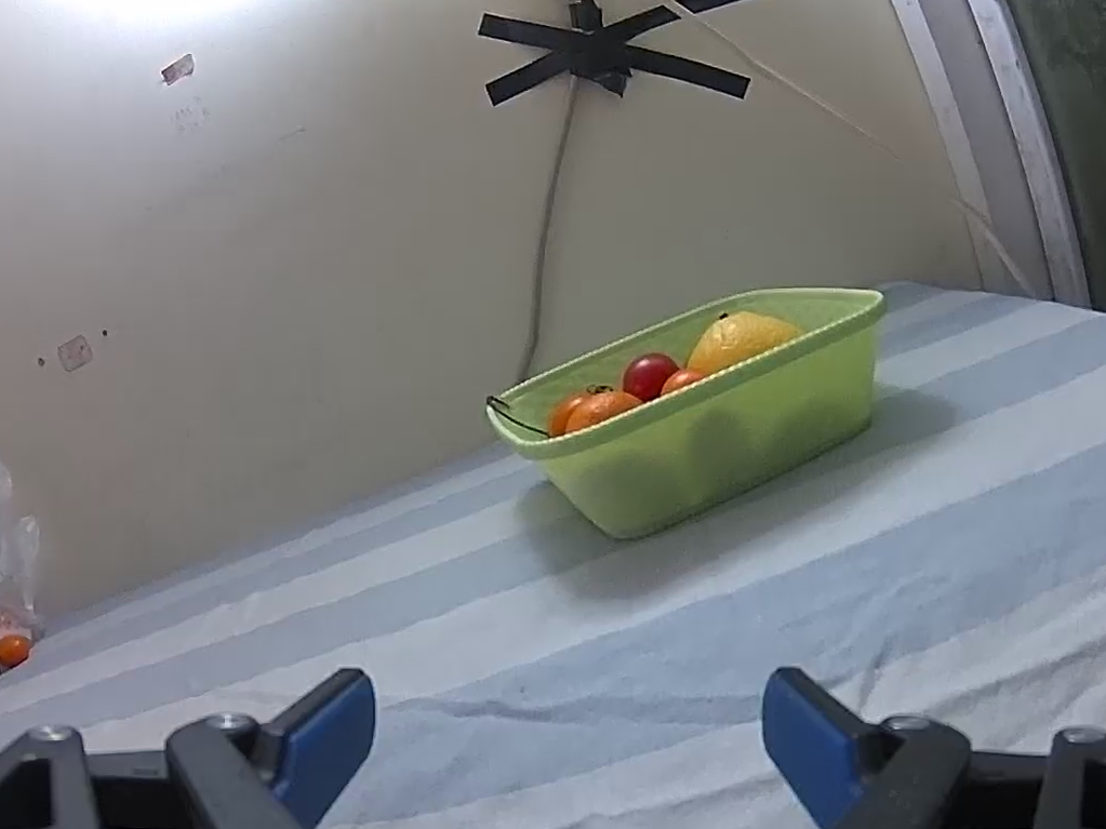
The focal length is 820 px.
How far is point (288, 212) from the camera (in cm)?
56.6
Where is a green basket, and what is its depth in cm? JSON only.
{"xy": [658, 464], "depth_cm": 30.6}
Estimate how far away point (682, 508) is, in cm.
32.0
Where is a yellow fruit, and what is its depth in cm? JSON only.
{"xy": [736, 336], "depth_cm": 32.4}
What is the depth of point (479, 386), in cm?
61.5
